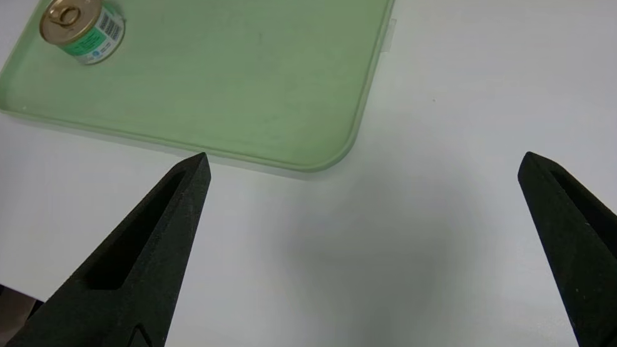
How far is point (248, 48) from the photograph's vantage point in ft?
1.14

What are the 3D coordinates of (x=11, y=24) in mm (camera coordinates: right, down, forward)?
(-331, -167, 470)

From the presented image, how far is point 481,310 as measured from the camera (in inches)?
9.02

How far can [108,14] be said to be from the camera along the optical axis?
38.5cm

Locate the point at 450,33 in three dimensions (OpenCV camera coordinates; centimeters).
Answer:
(10.5, -10.4, 29.7)

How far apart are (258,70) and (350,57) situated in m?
0.08

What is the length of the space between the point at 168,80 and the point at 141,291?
0.32 meters

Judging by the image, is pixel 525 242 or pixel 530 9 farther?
pixel 530 9

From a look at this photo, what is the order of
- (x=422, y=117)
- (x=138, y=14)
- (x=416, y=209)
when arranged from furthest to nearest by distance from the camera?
1. (x=138, y=14)
2. (x=422, y=117)
3. (x=416, y=209)

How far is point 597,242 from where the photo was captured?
79 mm

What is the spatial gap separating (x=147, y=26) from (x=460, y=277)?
354mm

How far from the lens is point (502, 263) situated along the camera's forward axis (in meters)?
0.23

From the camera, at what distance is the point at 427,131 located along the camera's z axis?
0.28 meters

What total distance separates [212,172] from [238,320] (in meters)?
0.11

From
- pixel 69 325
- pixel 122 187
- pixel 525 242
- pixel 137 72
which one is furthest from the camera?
pixel 137 72

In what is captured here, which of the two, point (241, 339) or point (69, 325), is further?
point (241, 339)

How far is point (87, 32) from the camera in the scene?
0.37 metres

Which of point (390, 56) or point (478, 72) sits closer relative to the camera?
point (478, 72)

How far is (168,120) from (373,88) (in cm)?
17.5

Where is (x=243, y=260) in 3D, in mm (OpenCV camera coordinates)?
(-45, 61, 287)

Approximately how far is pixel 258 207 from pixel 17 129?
279 mm

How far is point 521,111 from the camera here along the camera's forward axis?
26.1 centimetres

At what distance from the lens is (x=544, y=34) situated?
10.79 inches
